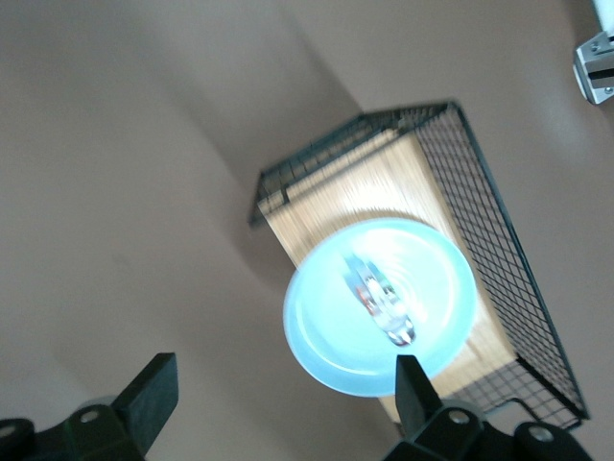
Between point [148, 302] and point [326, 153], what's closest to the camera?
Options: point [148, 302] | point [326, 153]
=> point [326, 153]
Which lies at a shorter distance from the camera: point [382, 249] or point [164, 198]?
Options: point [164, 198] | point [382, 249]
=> point [382, 249]
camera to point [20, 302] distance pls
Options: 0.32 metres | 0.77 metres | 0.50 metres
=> 0.50 metres
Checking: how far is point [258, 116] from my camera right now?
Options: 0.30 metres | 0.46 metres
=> 0.46 metres
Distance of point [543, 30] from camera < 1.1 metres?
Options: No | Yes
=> Yes
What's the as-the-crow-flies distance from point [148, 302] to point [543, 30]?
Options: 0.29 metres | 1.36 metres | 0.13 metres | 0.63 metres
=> 0.63 metres
